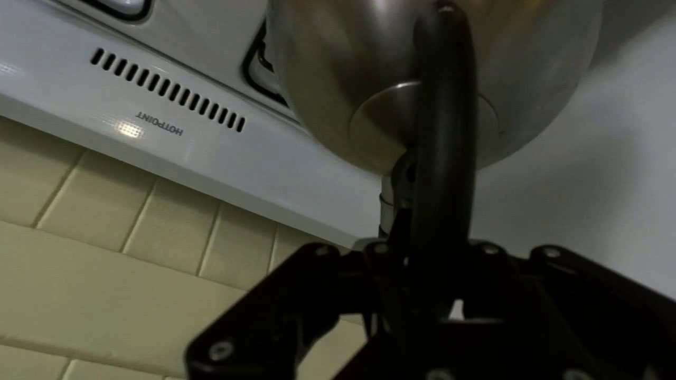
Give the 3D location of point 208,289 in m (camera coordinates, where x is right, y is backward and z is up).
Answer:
(-0.152, -0.445, -0.112)

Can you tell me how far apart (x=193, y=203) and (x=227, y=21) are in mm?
230

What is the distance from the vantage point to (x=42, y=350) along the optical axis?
339 millimetres

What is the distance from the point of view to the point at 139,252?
0.43 meters

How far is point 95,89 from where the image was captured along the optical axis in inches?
15.05

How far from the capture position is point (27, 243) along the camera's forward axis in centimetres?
37.3

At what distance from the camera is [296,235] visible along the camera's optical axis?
0.57m

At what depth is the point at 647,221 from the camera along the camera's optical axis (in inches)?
13.66

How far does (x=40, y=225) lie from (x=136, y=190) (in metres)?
0.10

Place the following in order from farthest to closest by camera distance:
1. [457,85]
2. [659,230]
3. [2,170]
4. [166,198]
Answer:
[166,198]
[2,170]
[659,230]
[457,85]

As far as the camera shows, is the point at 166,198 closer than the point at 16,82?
No

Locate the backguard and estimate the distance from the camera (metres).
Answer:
(200,153), 0.421 metres

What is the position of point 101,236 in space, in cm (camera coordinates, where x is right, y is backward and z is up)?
(-25.7, -41.7, -4.8)

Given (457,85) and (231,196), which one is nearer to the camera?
(457,85)

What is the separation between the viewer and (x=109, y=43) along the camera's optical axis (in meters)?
0.40

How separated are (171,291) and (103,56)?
253mm

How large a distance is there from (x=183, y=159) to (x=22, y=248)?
6.58 inches

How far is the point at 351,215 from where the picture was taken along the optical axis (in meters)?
0.51
